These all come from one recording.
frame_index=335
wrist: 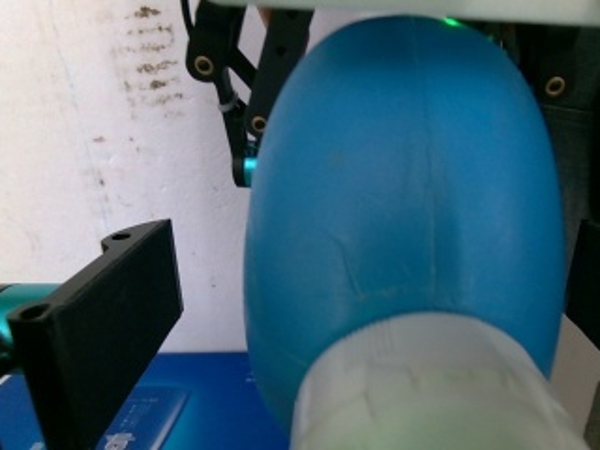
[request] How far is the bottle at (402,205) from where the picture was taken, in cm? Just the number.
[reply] 6.3
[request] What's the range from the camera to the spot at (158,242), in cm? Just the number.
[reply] 9.3
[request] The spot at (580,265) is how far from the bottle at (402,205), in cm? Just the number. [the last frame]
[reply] 5.5
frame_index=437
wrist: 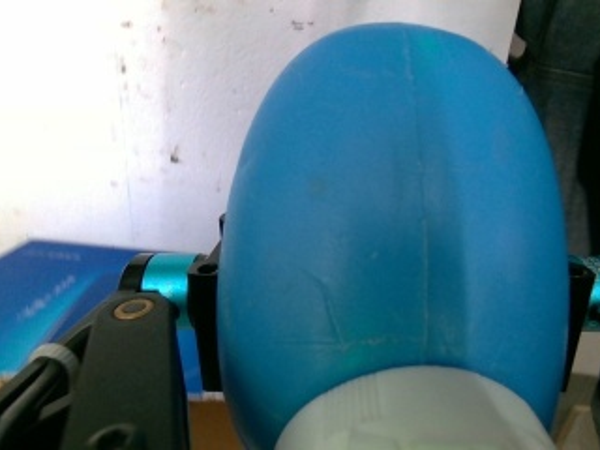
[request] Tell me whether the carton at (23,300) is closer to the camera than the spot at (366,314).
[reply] no
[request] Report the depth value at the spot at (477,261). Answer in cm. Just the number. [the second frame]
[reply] 6.3
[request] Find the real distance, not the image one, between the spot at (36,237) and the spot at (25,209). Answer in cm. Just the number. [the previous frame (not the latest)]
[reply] 2.3
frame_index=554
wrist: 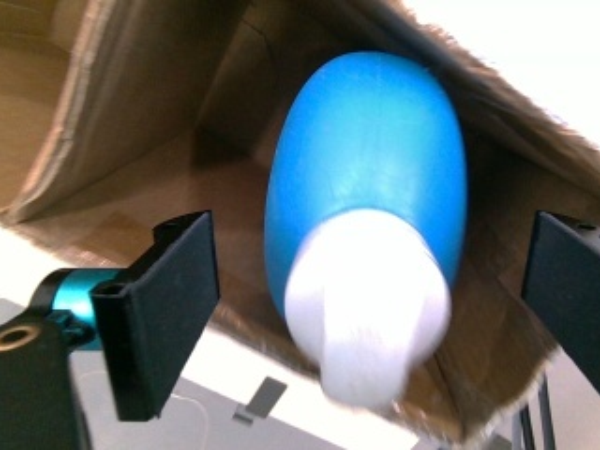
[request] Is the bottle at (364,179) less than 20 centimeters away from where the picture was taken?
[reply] yes
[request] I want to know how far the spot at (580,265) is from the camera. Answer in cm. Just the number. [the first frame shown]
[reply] 8.7
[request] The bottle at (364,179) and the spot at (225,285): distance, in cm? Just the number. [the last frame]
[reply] 6.7
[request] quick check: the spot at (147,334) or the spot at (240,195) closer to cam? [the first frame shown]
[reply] spot at (147,334)
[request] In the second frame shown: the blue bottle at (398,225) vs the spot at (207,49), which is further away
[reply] spot at (207,49)
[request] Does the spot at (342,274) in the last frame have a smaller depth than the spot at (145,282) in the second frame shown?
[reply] yes
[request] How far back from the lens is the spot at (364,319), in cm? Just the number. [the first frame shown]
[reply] 6.2
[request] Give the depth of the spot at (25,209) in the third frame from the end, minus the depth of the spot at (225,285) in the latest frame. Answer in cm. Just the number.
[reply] 19.3
